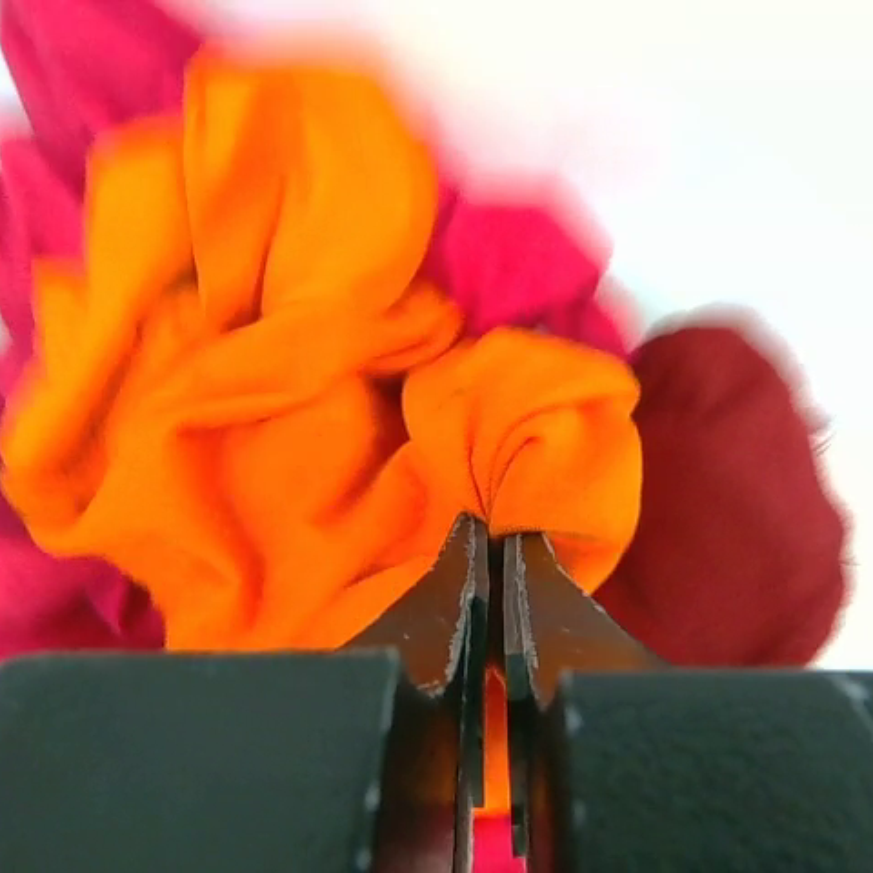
- Left or right of the gripper: the orange cloth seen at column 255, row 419?
- Looks like left.
- Along the gripper's pointing direction, how far is the fingertip plane from the orange cloth? Answer in mm.
- Roughly 41 mm ahead of the tips.
